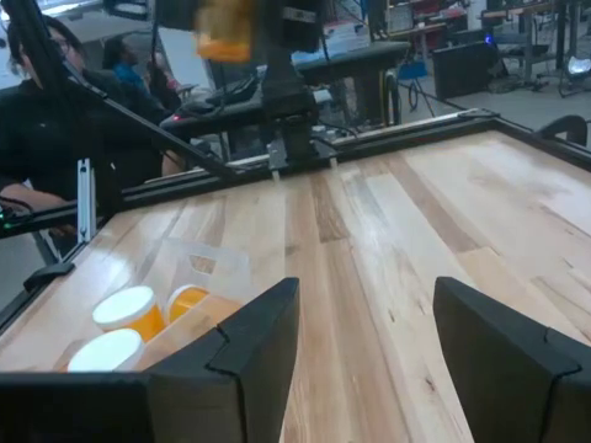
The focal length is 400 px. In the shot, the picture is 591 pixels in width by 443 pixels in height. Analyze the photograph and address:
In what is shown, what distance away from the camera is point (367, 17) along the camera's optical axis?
1.313m

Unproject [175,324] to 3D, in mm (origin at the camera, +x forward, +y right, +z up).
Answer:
(272, -79, -68)

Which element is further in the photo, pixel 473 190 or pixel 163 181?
pixel 163 181

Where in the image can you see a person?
(27,86)

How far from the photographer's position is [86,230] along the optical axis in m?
0.691

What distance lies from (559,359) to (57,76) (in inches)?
31.03

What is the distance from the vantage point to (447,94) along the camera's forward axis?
3928 millimetres

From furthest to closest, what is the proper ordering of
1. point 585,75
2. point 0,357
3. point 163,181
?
point 585,75 → point 163,181 → point 0,357

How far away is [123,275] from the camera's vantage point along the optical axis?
535 mm

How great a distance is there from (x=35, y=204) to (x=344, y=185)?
628 millimetres

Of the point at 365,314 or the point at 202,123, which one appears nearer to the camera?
the point at 365,314

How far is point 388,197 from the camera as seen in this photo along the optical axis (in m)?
0.557

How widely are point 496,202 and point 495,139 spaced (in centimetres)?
25.0

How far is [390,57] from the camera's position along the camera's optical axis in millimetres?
1183

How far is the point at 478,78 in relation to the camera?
3896 millimetres

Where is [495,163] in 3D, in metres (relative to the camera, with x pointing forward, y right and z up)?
(0.581, 0.303, 0.089)

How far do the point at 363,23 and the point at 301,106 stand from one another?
29.96 inches

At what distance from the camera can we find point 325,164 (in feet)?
2.422
